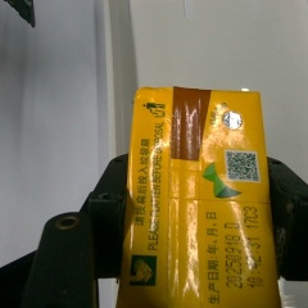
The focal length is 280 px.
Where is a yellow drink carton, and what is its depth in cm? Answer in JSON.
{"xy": [197, 193], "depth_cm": 7.8}
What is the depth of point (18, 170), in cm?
22.4
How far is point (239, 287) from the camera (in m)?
0.07
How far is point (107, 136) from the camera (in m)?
0.23
